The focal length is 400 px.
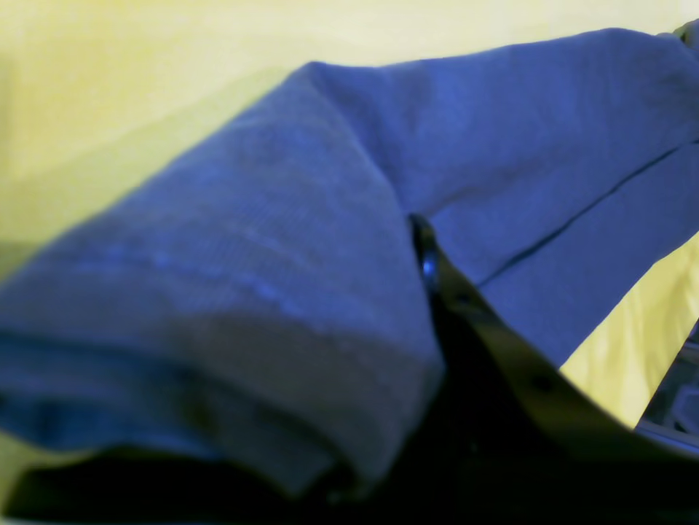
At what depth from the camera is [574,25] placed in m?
0.206

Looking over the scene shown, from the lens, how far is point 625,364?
0.255m

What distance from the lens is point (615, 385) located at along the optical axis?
0.247 m

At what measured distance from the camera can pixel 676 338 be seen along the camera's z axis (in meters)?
0.306

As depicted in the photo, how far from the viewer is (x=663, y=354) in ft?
0.959

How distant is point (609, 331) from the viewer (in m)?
0.239
